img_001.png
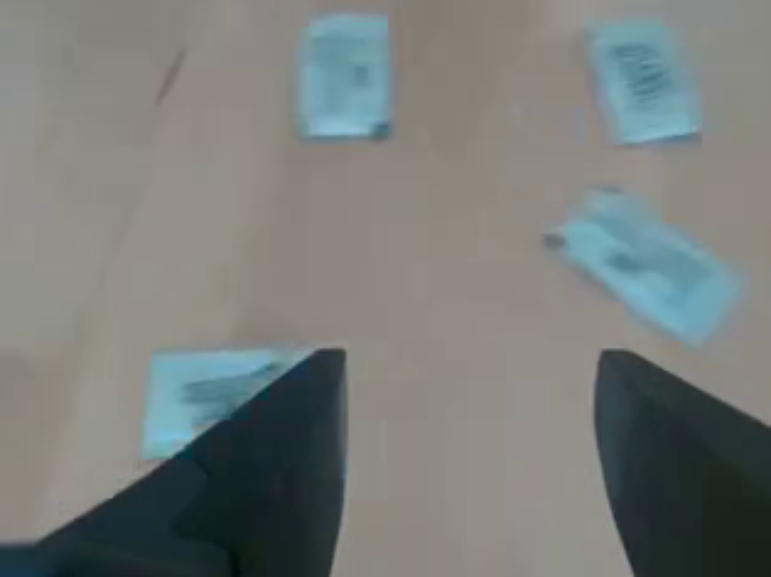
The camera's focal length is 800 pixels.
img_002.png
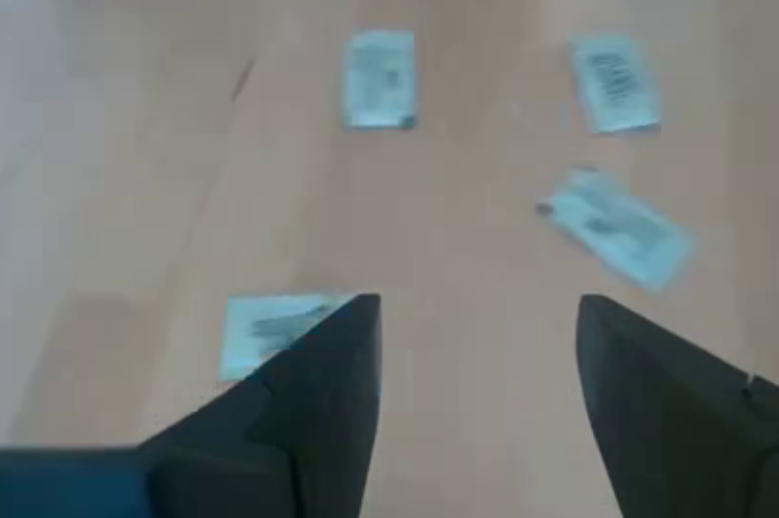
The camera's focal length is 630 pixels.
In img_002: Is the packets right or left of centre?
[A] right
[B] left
A
